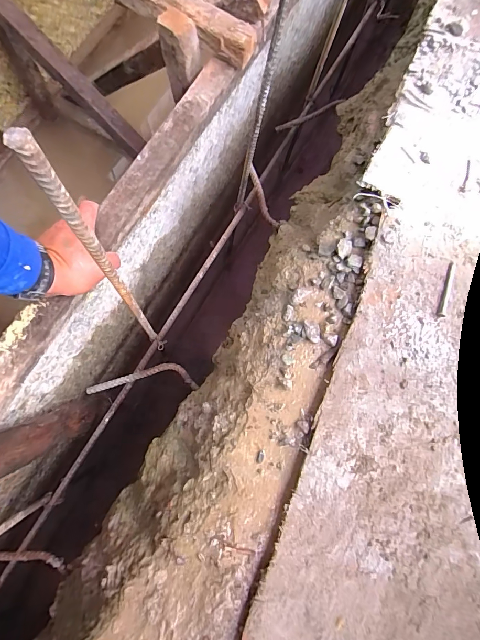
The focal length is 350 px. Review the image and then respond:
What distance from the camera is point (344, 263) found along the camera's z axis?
17.20 inches

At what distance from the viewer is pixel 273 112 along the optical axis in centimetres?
89.2

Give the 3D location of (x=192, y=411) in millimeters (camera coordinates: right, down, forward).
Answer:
(-63, 122, 470)

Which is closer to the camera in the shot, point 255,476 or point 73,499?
point 255,476

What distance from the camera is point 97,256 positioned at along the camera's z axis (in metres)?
0.268

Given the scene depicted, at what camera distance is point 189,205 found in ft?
2.313

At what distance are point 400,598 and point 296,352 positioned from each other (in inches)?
10.58

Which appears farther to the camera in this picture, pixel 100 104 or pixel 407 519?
pixel 100 104

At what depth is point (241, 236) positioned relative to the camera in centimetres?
88.4

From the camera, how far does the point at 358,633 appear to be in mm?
345

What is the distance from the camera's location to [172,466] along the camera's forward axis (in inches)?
17.36

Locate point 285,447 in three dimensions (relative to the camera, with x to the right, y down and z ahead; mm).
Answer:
(52, 144, 398)

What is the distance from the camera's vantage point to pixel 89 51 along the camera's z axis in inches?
39.76

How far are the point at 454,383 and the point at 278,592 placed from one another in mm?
291

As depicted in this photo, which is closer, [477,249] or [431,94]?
[477,249]

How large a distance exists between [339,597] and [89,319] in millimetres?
488

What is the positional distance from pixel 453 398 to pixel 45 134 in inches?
46.78

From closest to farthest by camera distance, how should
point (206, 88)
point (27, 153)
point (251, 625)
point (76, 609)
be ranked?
point (27, 153), point (251, 625), point (76, 609), point (206, 88)

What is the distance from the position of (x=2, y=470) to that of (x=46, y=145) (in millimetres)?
974

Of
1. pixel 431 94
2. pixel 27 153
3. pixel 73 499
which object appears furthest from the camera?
pixel 73 499

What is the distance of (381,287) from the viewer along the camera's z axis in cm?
42.3

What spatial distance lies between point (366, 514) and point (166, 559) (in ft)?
0.710

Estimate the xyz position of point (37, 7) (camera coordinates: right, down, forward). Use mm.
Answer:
(-478, -739, 832)
